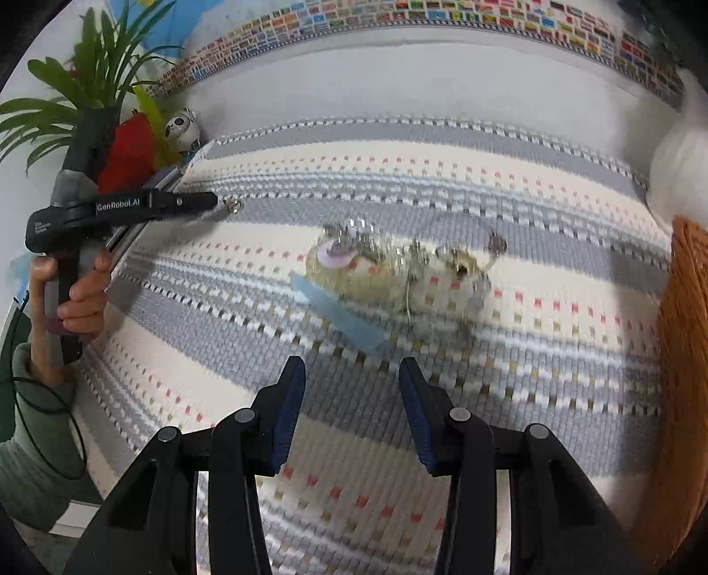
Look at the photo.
Prompt: Which one is more in the foreground, point (363, 121) or point (265, 226)?
Response: point (265, 226)

Prompt: Depth to point (178, 121), please. (Unit: millimetres)
Response: 352 mm

Prompt: distance between point (265, 226) and point (137, 382), in millimetres?
Response: 169 mm

Prompt: What's the as-the-crow-flies distance from point (178, 121) to point (222, 377), in millimetres?
Response: 491 mm

Prompt: Give me the depth of point (455, 392). (Unit: millimetres)
Response: 118 mm

Prompt: Tell me the distance between the camera and point (222, 377). (Unit: millimetres)
Response: 147 mm

Prompt: So how far is point (294, 448) from point (363, 121), in millimetres?
Response: 314 mm

